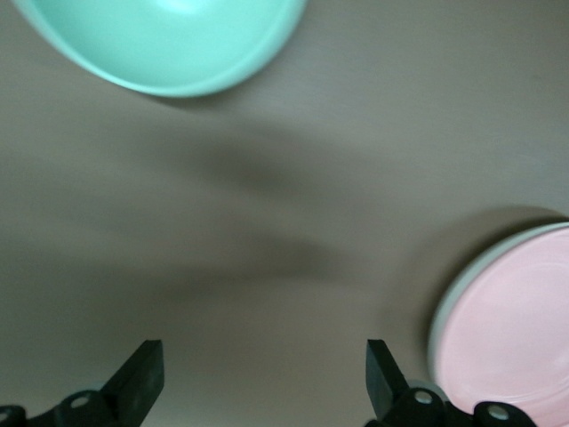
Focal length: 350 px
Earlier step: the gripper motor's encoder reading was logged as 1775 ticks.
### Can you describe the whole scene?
A plain grey-brown surface fills most of the view, with soft, blurry shadows across it. A turquoise round dish is partly visible at the top left, and a pink round object with a pale rim is cut off at the right edge. Two black gripper fingers reach in from the bottom.

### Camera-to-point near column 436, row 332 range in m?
about 0.284 meters

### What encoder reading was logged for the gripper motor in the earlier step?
1775 ticks

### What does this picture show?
It shows a gripper's black fingers above a grey-brown surface with a turquoise round dish and a pink round object with a pale rim.

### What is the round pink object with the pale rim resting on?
It is resting on a plain greyish-brown surface.

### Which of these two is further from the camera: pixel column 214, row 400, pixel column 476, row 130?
pixel column 214, row 400

